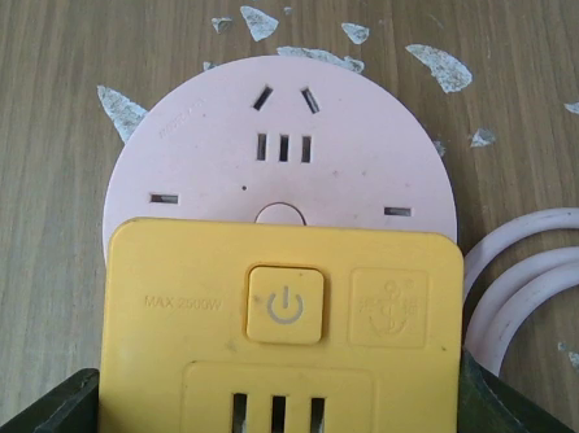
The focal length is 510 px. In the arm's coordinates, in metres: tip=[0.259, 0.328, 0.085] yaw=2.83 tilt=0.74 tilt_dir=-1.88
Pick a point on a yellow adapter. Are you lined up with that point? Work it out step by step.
Yellow adapter: pixel (282, 359)
Where the gripper would land if lowered vertically: (274, 392)
Gap right in the image ≈ 0.002 m
Gap up in the image ≈ 0.006 m
Image right, in the arm's axes = (cos(yaw), sin(yaw)) = (cos(2.83), sin(2.83)) = (-0.952, 0.307)
Image up, in the arm's axes = (-sin(yaw), cos(yaw)) = (-0.307, -0.952)
Move = gap right × image right + gap up × image up = 0.002 × (-0.952, 0.307) + 0.006 × (-0.307, -0.952) = (-0.004, -0.005) m
Target = tip + move = (0.259, 0.328) + (-0.004, -0.005) = (0.255, 0.323) m
Distance to move = √((-0.004)² + (-0.005)²) = 0.006 m
Lined up (within 0.02 m)? 0.006 < 0.02, so yes
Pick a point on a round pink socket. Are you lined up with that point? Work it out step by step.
Round pink socket: pixel (282, 132)
Where the gripper would land if lowered vertically: (274, 392)
Gap right in the image ≈ 0.004 m
Gap up in the image ≈ 0.070 m
Image right, in the arm's axes = (cos(yaw), sin(yaw)) = (cos(2.83), sin(2.83)) = (-0.952, 0.307)
Image up, in the arm's axes = (-sin(yaw), cos(yaw)) = (-0.307, -0.952)
Move = gap right × image right + gap up × image up = 0.004 × (-0.952, 0.307) + 0.070 × (-0.307, -0.952) = (-0.025, -0.065) m
Target = tip + move = (0.259, 0.328) + (-0.025, -0.065) = (0.234, 0.263) m
Distance to move = √((-0.025)² + (-0.065)²) = 0.070 m
Lined up (within 0.02 m)? 0.070 ≥ 0.02, so no
